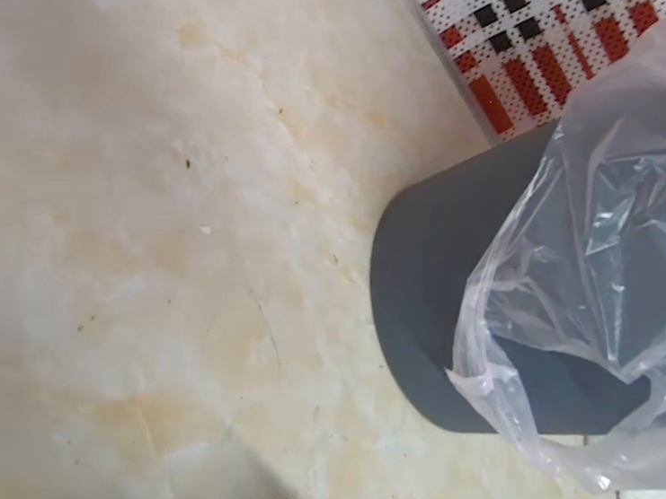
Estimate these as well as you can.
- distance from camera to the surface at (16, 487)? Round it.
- 26 cm.
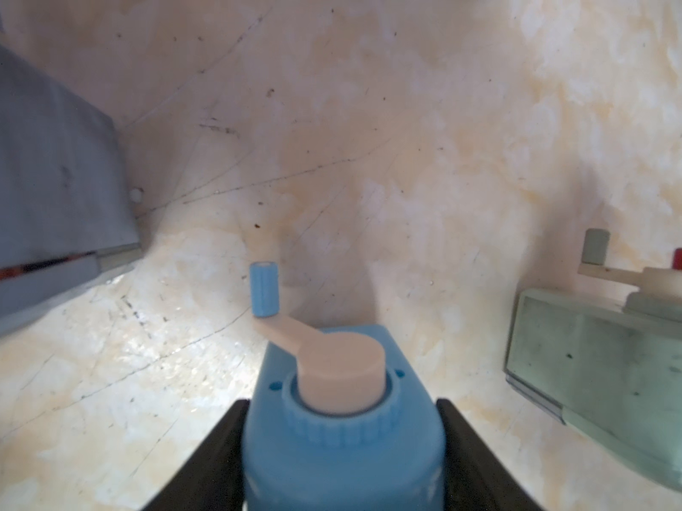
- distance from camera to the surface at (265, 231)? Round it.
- 14 cm.
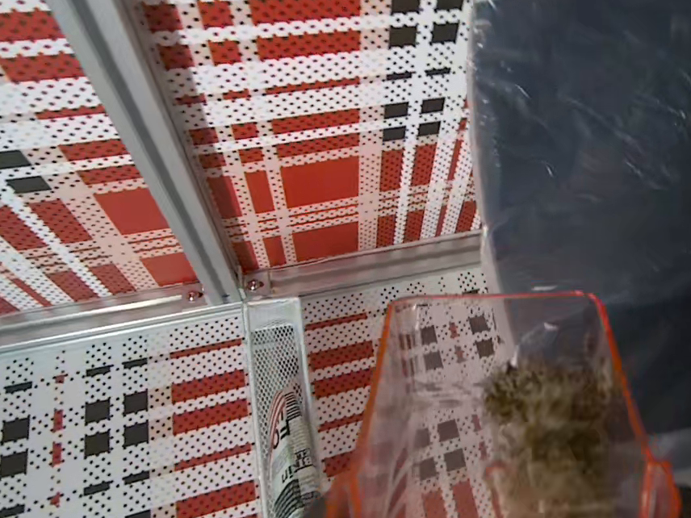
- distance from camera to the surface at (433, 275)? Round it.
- 70 cm.
